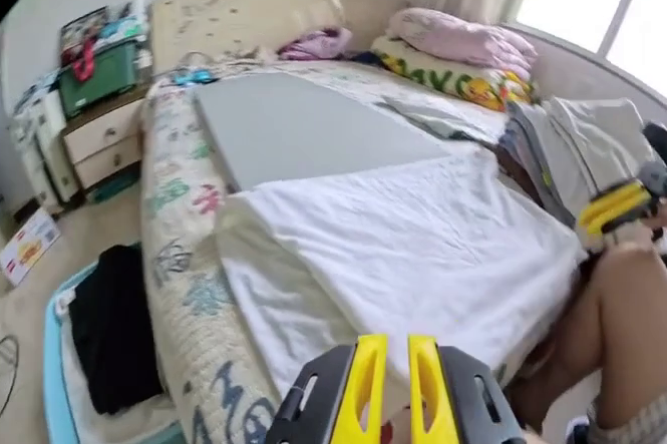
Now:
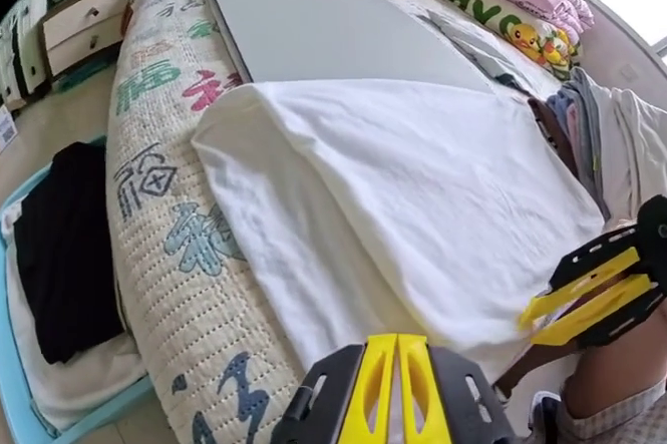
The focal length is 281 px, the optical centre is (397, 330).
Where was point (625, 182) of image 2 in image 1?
[580, 183]
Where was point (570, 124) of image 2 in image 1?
[520, 153]
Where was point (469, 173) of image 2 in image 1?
[402, 218]
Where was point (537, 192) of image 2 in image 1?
[480, 218]
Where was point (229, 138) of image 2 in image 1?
[228, 233]
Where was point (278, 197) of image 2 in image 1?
[261, 266]
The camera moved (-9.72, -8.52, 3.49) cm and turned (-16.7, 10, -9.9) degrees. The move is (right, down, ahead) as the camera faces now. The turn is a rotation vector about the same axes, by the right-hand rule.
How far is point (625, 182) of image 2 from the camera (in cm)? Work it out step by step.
In image 1: (580, 183)
Lens distortion: too large to triangulate
Estimated depth ≈ 44.7 cm
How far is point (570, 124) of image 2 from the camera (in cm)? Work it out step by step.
In image 1: (520, 153)
Lens distortion: too large to triangulate
Estimated depth ≈ 50.1 cm
